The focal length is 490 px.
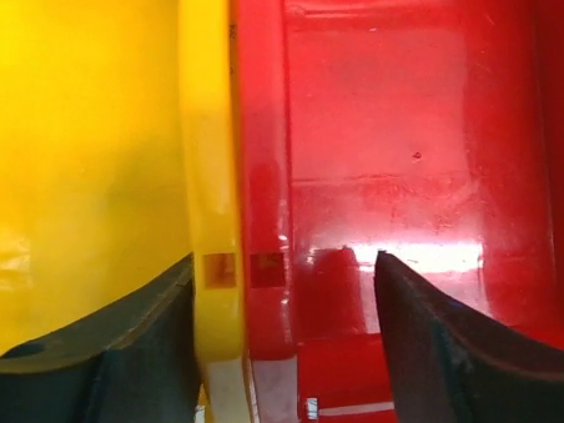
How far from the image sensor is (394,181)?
178mm

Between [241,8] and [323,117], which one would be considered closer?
[241,8]

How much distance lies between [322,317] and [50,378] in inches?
5.16

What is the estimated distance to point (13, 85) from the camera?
0.178 metres

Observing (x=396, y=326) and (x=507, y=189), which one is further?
(x=507, y=189)

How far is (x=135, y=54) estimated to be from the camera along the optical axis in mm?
179

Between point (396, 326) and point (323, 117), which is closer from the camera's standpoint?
point (396, 326)

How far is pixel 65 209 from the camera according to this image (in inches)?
6.93

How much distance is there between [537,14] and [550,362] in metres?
0.161

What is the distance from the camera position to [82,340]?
0.081 metres

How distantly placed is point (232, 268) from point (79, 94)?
11.7cm

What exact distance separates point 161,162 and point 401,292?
0.104m

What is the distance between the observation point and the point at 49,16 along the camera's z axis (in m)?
0.179

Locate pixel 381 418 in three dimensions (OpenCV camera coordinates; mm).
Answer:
(26, 55, 130)

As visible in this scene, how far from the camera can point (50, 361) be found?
6.6 cm

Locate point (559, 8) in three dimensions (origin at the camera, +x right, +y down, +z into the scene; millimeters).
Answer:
(99, -73, 169)

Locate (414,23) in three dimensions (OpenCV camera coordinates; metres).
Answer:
(0.050, -0.071, 0.181)

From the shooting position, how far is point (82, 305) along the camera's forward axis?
17.4cm

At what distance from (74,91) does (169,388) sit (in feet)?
0.410

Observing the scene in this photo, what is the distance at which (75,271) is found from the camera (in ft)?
0.573

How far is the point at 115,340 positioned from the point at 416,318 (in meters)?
0.055
